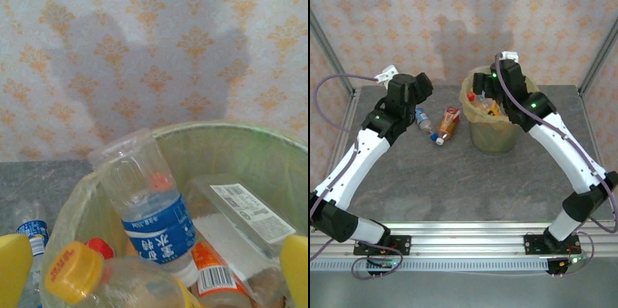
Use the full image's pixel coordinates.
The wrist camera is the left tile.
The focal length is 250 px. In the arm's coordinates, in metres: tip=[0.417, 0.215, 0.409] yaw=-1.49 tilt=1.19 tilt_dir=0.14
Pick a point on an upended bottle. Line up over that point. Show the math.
Upended bottle: pixel (154, 221)
Where the gripper would land: (178, 302)
Error right in the picture ≈ -0.018 m
Error up in the picture ≈ 0.064 m
Picture right, in the arm's axes = (cos(yaw), sin(yaw)) = (cos(-1.49), sin(-1.49)) = (0.081, -0.997)
Picture up, in the arm's axes = (-sin(yaw), cos(yaw)) = (0.997, 0.081)
Move = error right × picture right + error up × picture up = -0.018 × (0.081, -0.997) + 0.064 × (0.997, 0.081) = (0.062, 0.023) m
Target = tip + move = (0.417, 0.215) + (0.062, 0.023) = (0.479, 0.238) m
Distance to move = √(0.062² + 0.023²) = 0.066 m
Lined up before the move (within 0.02 m)? 0.066 ≥ 0.02, so no
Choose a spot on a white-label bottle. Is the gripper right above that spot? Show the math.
White-label bottle: pixel (242, 215)
Where the gripper would land: (178, 302)
Error right in the picture ≈ 0.067 m
Error up in the picture ≈ 0.089 m
Picture right, in the arm's axes = (cos(yaw), sin(yaw)) = (cos(-1.49), sin(-1.49)) = (0.081, -0.997)
Picture up, in the arm's axes = (-sin(yaw), cos(yaw)) = (0.997, 0.081)
Move = error right × picture right + error up × picture up = 0.067 × (0.081, -0.997) + 0.089 × (0.997, 0.081) = (0.094, -0.060) m
Target = tip + move = (0.417, 0.215) + (0.094, -0.060) = (0.511, 0.155) m
Distance to move = √(0.094² + (-0.060)²) = 0.112 m
Lined up (within 0.02 m)? 0.112 ≥ 0.02, so no
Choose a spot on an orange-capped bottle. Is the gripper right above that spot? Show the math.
Orange-capped bottle: pixel (76, 272)
Where the gripper would land: (178, 302)
Error right in the picture ≈ -0.053 m
Error up in the picture ≈ 0.006 m
Picture right, in the arm's axes = (cos(yaw), sin(yaw)) = (cos(-1.49), sin(-1.49)) = (0.081, -0.997)
Picture up, in the arm's axes = (-sin(yaw), cos(yaw)) = (0.997, 0.081)
Move = error right × picture right + error up × picture up = -0.053 × (0.081, -0.997) + 0.006 × (0.997, 0.081) = (0.002, 0.053) m
Target = tip + move = (0.417, 0.215) + (0.002, 0.053) = (0.419, 0.268) m
Distance to move = √(0.002² + 0.053²) = 0.053 m
Lined up (within 0.02 m)? 0.053 ≥ 0.02, so no
